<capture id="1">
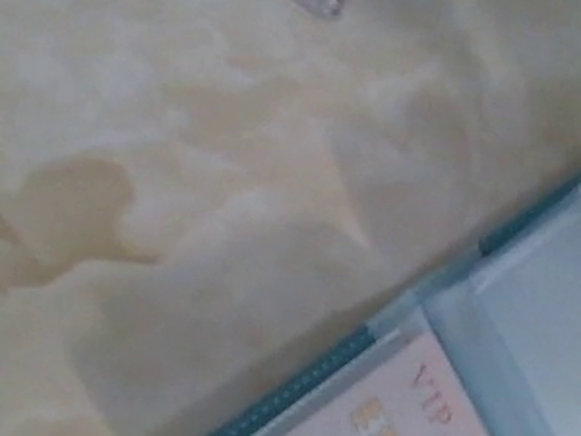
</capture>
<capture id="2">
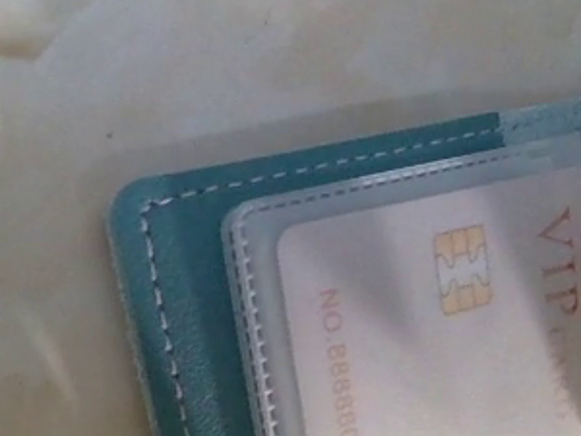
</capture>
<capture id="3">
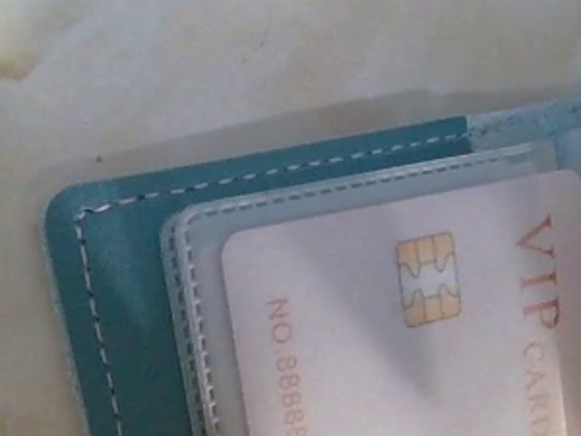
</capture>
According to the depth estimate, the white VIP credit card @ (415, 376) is ten centimetres from the camera.
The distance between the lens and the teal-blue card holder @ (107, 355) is nine centimetres.
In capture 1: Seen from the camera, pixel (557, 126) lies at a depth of twenty-three centimetres.
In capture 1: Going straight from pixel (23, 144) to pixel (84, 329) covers four centimetres.
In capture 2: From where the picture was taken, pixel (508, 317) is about eleven centimetres away.
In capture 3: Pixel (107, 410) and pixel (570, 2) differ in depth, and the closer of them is pixel (107, 410).
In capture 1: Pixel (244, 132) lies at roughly nineteen centimetres from the camera.
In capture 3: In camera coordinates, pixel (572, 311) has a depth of eleven centimetres.
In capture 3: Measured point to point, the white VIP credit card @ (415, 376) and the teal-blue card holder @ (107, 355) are four centimetres apart.
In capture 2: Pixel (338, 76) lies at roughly eleven centimetres from the camera.
